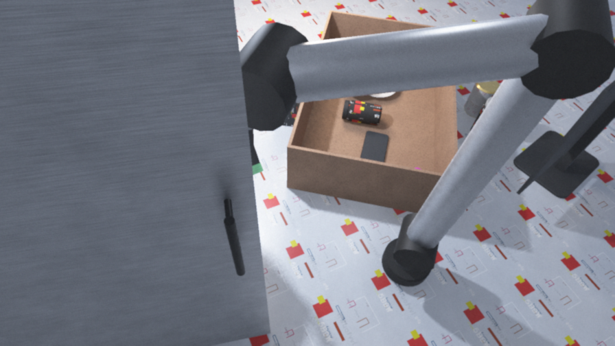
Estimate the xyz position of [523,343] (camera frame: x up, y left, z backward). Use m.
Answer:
(-0.368, -0.466, -0.853)

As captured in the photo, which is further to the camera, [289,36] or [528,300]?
[528,300]

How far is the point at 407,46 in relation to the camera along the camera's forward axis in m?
0.42

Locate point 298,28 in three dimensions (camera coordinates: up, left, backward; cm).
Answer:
(55.0, 3.5, -150.6)

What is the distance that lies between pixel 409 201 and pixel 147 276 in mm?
682

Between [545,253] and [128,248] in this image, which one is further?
[545,253]

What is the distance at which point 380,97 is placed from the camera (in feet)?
4.24

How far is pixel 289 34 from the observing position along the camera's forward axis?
44.7 centimetres

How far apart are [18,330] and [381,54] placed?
0.61 metres

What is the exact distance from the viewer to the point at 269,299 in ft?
2.90

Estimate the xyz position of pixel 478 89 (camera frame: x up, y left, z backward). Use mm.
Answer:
(251, -513, -1188)

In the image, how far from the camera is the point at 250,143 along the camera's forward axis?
760 mm

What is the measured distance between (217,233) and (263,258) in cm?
50.3

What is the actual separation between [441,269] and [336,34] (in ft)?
2.74

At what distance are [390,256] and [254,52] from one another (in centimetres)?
64.6

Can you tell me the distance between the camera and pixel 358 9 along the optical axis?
5.254 feet

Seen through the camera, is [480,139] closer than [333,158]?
Yes

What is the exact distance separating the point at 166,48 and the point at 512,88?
0.41 metres

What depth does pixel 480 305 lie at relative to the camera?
0.90 metres

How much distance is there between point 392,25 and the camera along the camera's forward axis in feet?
4.18

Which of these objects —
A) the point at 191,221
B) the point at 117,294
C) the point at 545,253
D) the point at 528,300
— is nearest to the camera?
the point at 191,221

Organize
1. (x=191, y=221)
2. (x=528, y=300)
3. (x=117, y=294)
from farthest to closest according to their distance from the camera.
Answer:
(x=528, y=300), (x=117, y=294), (x=191, y=221)

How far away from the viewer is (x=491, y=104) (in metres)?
0.53
